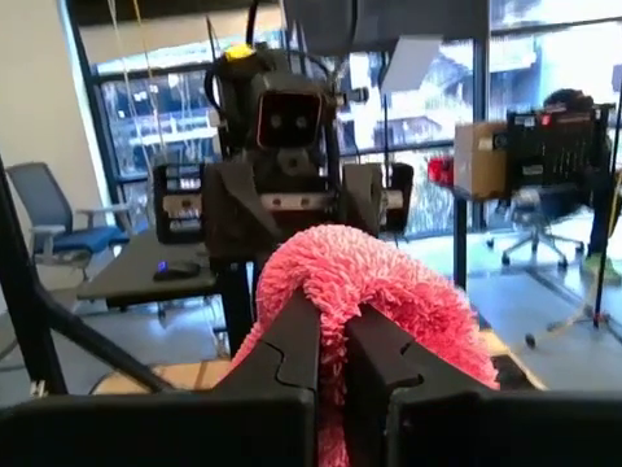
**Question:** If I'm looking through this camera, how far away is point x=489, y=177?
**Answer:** I'd estimate 7.4 ft.

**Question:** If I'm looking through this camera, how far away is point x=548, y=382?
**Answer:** I'd say 6.6 ft.

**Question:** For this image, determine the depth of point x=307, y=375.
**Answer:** About 0.2 ft from the camera.

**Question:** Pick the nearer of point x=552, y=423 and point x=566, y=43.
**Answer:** Going with point x=552, y=423.

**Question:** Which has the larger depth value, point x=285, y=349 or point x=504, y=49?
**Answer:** It would be point x=504, y=49.

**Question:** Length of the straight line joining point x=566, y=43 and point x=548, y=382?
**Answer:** About 9.1 ft.

